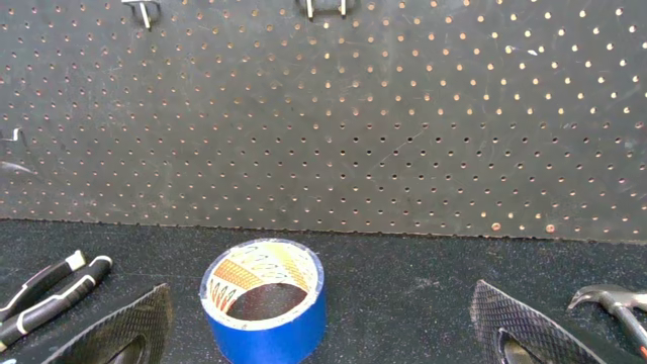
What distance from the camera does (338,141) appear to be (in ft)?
1.074

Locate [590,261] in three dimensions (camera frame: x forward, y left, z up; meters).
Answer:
(0.309, -0.253, -0.072)

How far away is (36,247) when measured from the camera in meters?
0.375

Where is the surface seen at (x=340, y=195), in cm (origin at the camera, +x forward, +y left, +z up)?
(35.0, -1.9, -1.1)

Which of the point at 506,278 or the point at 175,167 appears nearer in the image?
the point at 506,278

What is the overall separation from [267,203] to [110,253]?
17.9 cm

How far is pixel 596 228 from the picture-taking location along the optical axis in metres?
0.322

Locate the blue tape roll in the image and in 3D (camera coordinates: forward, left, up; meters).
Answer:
(265,297), at (0.294, 0.050, -0.100)

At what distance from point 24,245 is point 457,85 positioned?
0.497 meters

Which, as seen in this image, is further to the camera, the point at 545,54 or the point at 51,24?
the point at 51,24

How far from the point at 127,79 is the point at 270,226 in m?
0.213

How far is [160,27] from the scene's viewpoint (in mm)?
309

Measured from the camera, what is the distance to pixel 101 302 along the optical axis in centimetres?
30.0

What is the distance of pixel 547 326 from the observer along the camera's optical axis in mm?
71

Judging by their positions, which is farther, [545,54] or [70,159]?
[70,159]

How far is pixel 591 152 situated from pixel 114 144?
47.8 centimetres

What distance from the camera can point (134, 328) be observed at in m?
0.078

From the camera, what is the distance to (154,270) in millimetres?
332
